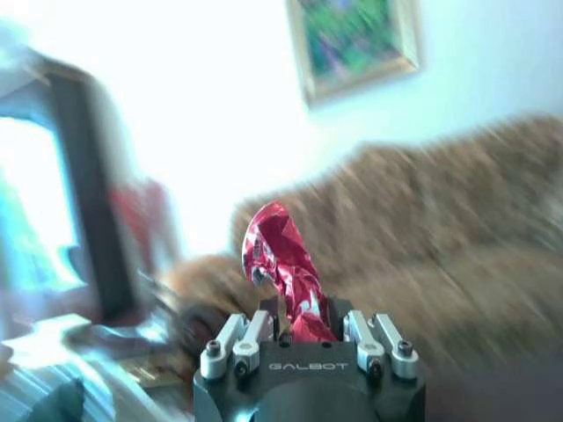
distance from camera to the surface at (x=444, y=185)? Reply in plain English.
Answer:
The surface at (x=444, y=185) has a depth from the camera of 33 in.
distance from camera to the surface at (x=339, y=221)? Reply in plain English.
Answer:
The surface at (x=339, y=221) has a depth from the camera of 36 in.
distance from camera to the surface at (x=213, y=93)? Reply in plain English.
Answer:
The surface at (x=213, y=93) has a depth from the camera of 46 in.
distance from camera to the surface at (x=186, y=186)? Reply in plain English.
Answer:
The surface at (x=186, y=186) has a depth from the camera of 49 in.
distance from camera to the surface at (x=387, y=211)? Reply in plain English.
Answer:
The surface at (x=387, y=211) has a depth from the camera of 35 in.
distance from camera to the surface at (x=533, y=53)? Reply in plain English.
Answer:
The surface at (x=533, y=53) has a depth from the camera of 36 in.
